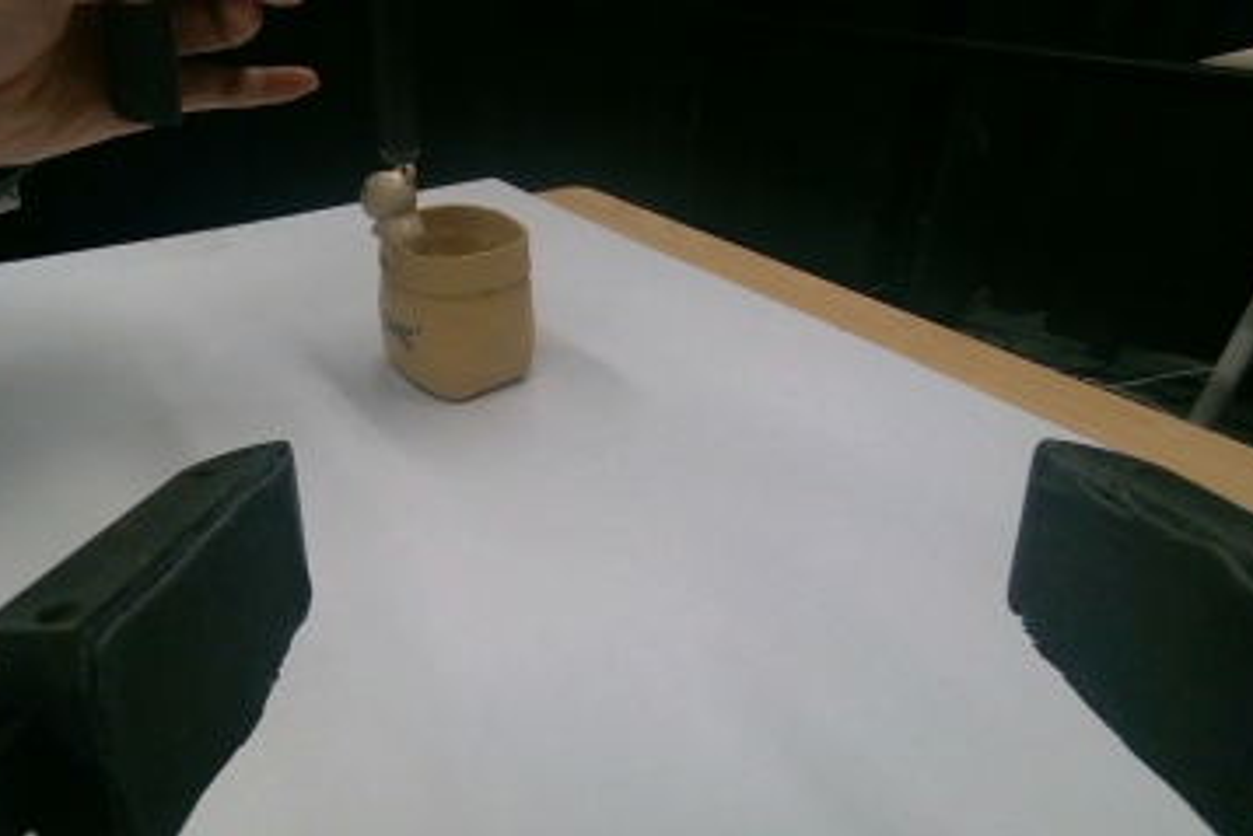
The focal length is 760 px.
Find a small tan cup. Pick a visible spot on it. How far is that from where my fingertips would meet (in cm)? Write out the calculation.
Where the fingertips would meet: at (646, 464), depth ≈ 11.2 cm
Small tan cup: at (456, 274), depth ≈ 34.5 cm
Ahead = object depth - fingertip depth = 34.5 - 11.2 = 23.3 cm
Right of the fingertips ≈ -6.8 cm
Down from the fingertips ≈ -7.2 cm
Straight-line distance = sqrt(ahead^2 + right^2 + down^2) = sqrt(23.3^2 + (-6.8)^2 + (-7.2)^2) = 25.3 cm
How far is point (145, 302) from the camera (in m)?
0.47
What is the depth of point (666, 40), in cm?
120.1
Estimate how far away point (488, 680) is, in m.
0.24
